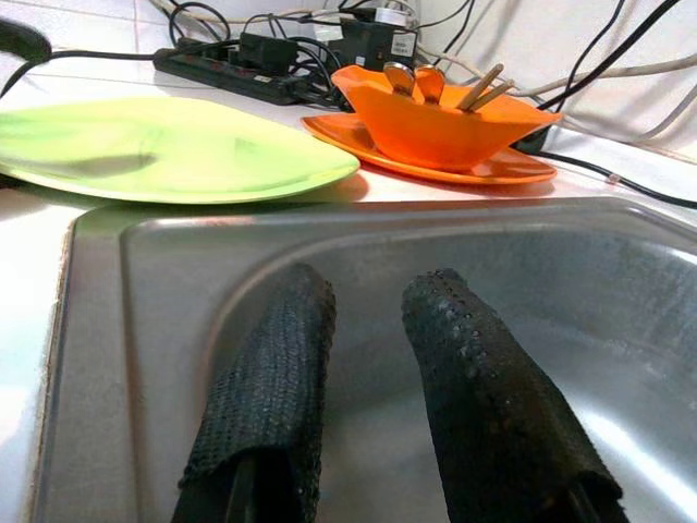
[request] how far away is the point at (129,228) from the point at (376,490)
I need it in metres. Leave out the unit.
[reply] 0.224
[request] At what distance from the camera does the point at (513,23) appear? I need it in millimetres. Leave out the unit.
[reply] 564
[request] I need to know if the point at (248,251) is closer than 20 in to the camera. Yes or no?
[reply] Yes.
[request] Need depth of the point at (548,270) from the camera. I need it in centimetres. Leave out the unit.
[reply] 31.4
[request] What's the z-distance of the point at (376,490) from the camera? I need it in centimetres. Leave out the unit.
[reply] 28.8
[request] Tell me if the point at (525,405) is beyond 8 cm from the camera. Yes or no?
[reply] No.
